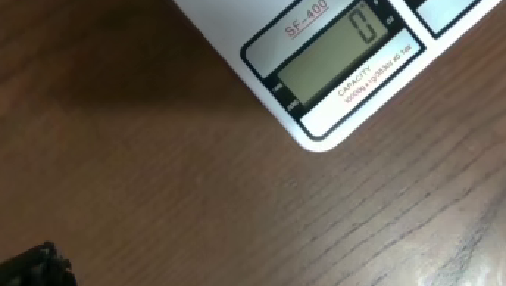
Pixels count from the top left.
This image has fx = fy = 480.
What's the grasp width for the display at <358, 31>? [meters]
About 0.019 m.
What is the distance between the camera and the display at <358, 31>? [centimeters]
About 21.7 cm.
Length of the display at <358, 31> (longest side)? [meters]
About 0.051 m.
